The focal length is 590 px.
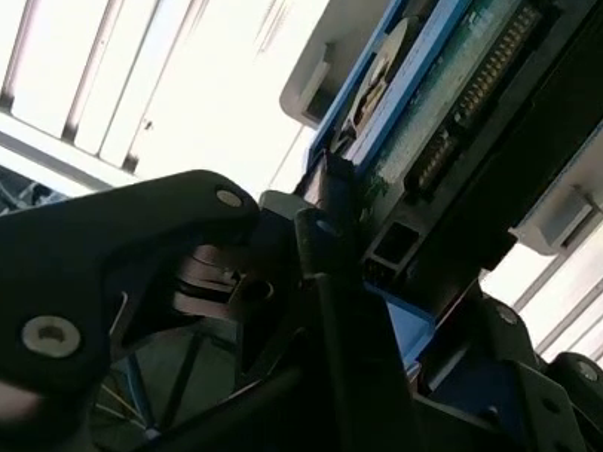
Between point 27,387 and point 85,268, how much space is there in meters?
0.022

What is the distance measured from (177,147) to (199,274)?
0.280 meters

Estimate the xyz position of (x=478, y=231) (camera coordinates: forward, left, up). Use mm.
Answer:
(113, -35, -1)

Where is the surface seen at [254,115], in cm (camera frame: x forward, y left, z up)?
(36.3, 2.8, 6.7)

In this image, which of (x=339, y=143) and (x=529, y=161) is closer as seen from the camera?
(x=529, y=161)

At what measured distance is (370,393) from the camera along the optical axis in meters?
0.079

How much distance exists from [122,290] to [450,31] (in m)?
0.086

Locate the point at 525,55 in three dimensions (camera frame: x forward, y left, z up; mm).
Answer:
(100, -39, 29)

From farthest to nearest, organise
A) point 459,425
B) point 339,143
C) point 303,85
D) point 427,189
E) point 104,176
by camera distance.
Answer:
1. point 104,176
2. point 303,85
3. point 339,143
4. point 427,189
5. point 459,425

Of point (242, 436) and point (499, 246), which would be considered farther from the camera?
point (499, 246)

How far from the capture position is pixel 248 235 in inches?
4.49

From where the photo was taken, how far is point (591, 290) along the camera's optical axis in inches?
15.78

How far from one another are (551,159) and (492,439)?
0.050 metres

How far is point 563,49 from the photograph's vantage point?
3.82 inches

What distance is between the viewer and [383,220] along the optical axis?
11.6cm

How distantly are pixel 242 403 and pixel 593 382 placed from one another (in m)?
0.077

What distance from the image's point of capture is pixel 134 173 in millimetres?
389

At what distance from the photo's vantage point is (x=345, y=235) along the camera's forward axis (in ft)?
0.388

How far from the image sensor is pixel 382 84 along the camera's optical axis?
6.93 inches

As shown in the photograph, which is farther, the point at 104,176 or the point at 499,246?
the point at 104,176

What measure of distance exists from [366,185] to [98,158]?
0.289 m

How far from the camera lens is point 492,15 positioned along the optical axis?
0.107 meters

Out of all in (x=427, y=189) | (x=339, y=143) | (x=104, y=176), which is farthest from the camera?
(x=104, y=176)
